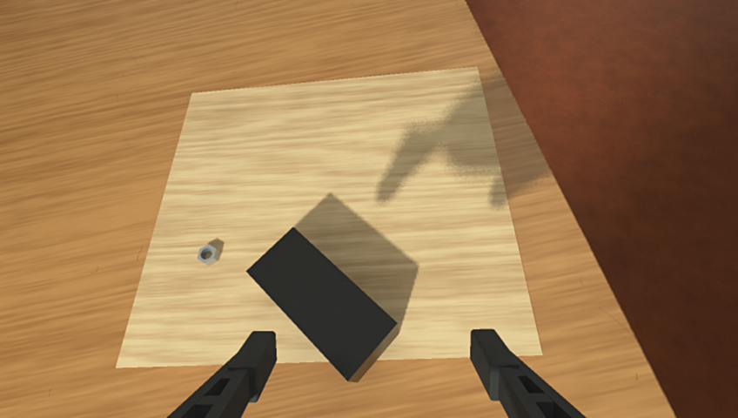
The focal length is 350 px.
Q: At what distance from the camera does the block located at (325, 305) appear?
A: about 199 millimeters
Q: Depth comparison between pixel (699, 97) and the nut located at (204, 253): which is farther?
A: pixel (699, 97)
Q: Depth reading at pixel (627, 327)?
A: about 217 millimeters
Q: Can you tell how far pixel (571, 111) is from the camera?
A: about 1093 millimeters
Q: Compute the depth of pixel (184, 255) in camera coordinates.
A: about 267 millimeters
